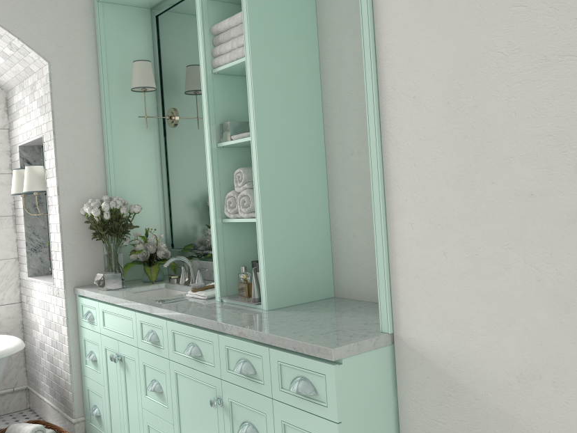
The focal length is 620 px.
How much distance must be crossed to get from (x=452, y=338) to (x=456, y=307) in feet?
0.39

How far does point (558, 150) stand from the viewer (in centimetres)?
180

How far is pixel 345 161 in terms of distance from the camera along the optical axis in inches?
124

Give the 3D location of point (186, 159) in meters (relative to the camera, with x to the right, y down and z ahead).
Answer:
(-0.74, -0.42, 4.49)

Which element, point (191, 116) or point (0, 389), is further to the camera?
point (0, 389)

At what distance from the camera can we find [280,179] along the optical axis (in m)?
3.09

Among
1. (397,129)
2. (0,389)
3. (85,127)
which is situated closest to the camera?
(397,129)

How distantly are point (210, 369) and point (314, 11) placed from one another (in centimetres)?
191

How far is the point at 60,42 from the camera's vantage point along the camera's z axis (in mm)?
4408

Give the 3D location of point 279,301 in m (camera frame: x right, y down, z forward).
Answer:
(-0.04, 0.42, 3.08)

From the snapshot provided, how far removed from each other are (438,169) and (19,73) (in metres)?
3.84

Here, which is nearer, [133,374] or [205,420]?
[205,420]

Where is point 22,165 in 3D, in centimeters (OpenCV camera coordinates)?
(-220, -42, 513)

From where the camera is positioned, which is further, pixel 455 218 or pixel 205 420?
pixel 205 420

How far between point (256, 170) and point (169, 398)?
52.2 inches

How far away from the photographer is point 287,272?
3.11 meters

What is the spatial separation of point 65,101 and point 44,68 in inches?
11.4

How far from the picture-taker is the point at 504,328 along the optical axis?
1996 mm

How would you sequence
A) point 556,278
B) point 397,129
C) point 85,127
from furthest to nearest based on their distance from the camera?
point 85,127, point 397,129, point 556,278

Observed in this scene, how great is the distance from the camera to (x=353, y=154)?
3102 millimetres

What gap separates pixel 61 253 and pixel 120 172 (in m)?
0.72

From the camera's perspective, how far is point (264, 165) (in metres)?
3.03

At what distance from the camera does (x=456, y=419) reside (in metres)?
2.18
